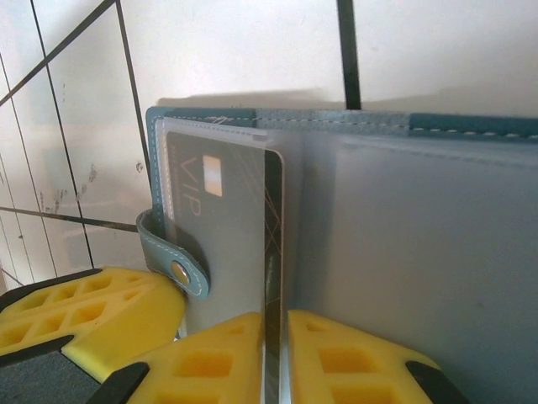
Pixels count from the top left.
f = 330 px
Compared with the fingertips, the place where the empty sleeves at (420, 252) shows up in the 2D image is higher.
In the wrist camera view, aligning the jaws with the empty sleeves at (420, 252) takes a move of 1.0 inches right and 1.5 inches up.
